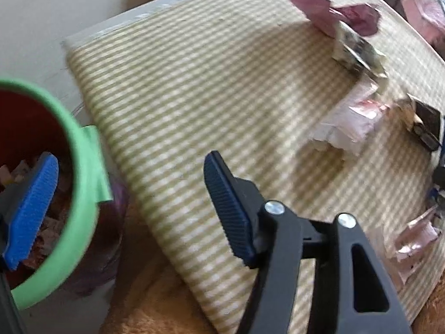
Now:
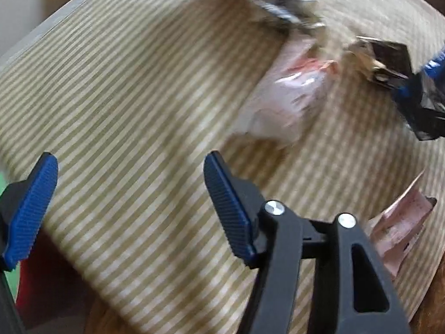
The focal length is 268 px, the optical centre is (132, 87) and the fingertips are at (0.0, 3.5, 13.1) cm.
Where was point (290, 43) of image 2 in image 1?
[360, 83]
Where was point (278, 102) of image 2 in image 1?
[350, 123]
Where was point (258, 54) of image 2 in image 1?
[333, 86]
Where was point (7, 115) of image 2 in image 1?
[107, 76]
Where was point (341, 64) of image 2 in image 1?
[391, 112]
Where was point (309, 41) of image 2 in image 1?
[374, 86]
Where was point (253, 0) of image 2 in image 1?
[340, 41]
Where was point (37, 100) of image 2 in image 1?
[142, 70]
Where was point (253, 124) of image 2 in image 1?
[329, 136]
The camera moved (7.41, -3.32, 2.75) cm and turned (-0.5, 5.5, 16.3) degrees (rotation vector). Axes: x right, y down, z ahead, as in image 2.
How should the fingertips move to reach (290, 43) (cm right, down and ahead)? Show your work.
Same point in image 1: (360, 83)
Lens distortion: too large to triangulate
Estimated depth ≈ 20.0 cm
Right of the camera ≈ 13.7 cm
Down from the camera ≈ -3.8 cm
Offset = (right, down, depth) - fingertips = (13.7, -3.8, 20.0) - (0.0, 3.5, 13.1) = (13.7, -7.3, 6.9) cm
Between the fingers? no
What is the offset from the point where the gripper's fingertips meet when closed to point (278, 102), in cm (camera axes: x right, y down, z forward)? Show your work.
Same point in image 1: (350, 123)
Lens distortion: too large to triangulate
Estimated depth ≈ 16.7 cm
Right of the camera ≈ 10.2 cm
Down from the camera ≈ 1.0 cm
Offset = (right, down, depth) - fingertips = (10.2, 1.0, 16.7) - (0.0, 3.5, 13.1) = (10.2, -2.5, 3.6) cm
Between the fingers? no
